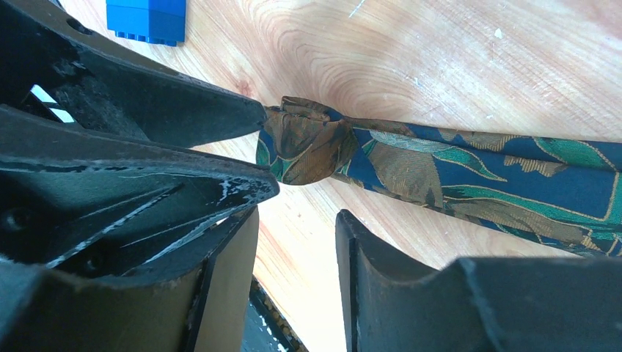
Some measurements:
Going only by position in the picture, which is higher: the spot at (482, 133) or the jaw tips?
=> the spot at (482, 133)
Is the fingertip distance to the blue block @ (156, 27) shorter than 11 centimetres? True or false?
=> false
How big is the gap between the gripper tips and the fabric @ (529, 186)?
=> 102 millimetres
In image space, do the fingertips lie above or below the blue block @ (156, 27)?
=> below
